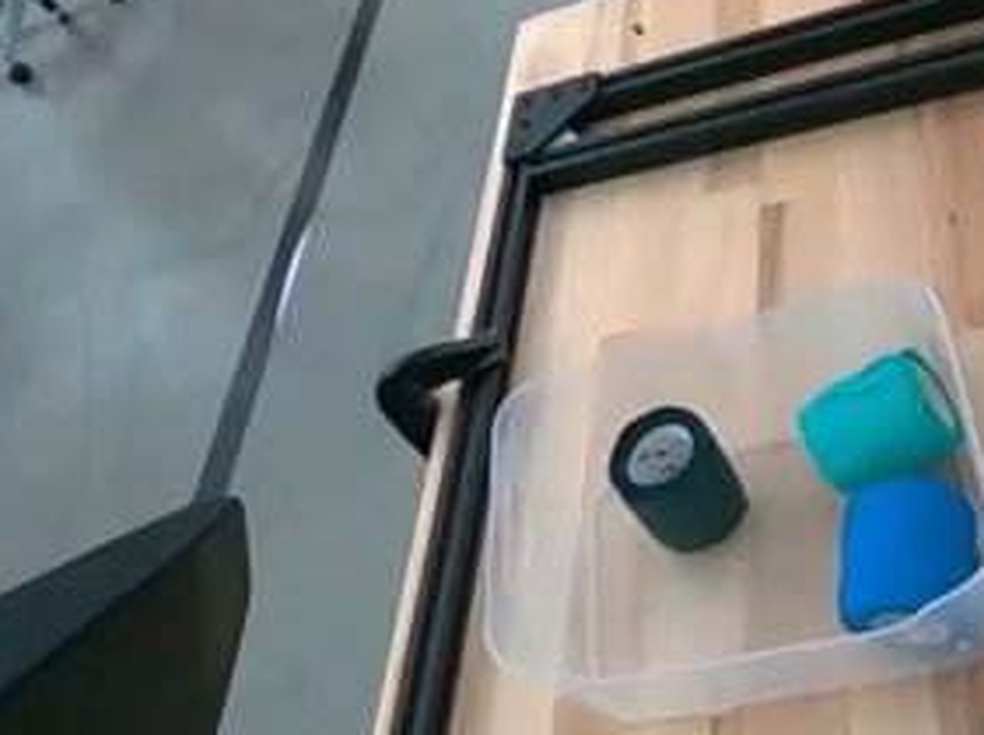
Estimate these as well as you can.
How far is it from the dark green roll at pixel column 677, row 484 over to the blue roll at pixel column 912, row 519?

9.8 centimetres

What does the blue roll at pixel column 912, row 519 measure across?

4.8 centimetres

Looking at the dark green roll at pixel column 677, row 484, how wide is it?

4.5 centimetres

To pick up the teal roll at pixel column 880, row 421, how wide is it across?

6.0 centimetres

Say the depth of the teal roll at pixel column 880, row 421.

44.6 centimetres

